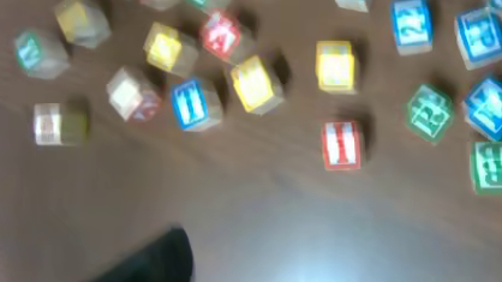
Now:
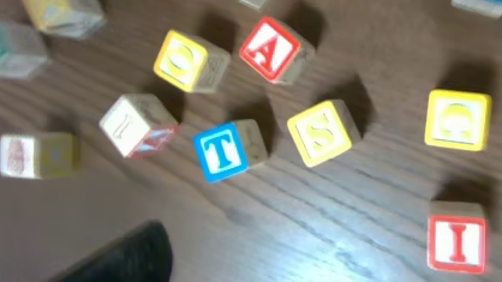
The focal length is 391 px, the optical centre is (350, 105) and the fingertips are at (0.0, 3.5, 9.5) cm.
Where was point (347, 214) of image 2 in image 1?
[278, 151]
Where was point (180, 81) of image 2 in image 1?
[164, 65]
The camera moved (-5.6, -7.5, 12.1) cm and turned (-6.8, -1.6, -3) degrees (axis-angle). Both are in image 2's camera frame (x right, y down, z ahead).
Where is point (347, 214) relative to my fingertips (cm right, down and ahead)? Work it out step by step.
In image 1: (278, 151)
Lens distortion: small
Corrected for the turn = (278, 151) rotated by (6.8, 1.6, 3) degrees = (289, 101)
Disparity in y = 101 - 214 = -113 px
Pixels from centre = 101 - 105 = -4 px
Depth = (focal length × move down - pixels from centre × move ahead) / disparity = (391 × (-7.5) - (-4) × 12.1) / (-113) = (-2932.5 - (-48.4)) / (-113) = -2884.1 / (-113) = 25.5 cm
Right of the camera = (x - centre x) × depth / focal length = (347 - 350) × 25.5 / 391 = -0.2 cm
Down from the camera = (y - centre y) × depth / focal length = (214 - 105) × 25.5 / 391 = 7.1 cm
From the fingertips = (right, down, depth) - fingertips = (-0.2, 7.1, 25.5) - (0.0, 3.5, 9.5) = (-0.2, 3.6, 16.0) cm
If I closed now, would that point be between the fingertips? no
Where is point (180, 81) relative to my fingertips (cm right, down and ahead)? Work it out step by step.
In image 1: (164, 65)
Lens distortion: small
Corrected for the turn = (164, 65) rotated by (6.8, 1.6, 3) degrees = (177, 9)
Disparity in y = 9 - 81 = -72 px
Pixels from centre = 9 - 105 = -96 px
Depth = (focal length × move down - pixels from centre × move ahead) / disparity = (391 × (-7.5) - (-96) × 12.1) / (-72) = (-2932.5 - (-1161.6)) / (-72) = -1770.9 / (-72) = 24.6 cm
Right of the camera = (x - centre x) × depth / focal length = (180 - 350) × 24.6 / 391 = -10.7 cm
Down from the camera = (y - centre y) × depth / focal length = (81 - 105) × 24.6 / 391 = -1.5 cm
From the fingertips = (right, down, depth) - fingertips = (-10.7, -1.5, 24.6) - (0.0, 3.5, 9.5) = (-10.7, -5.0, 15.1) cm
If I closed now, would that point be between the fingertips? no
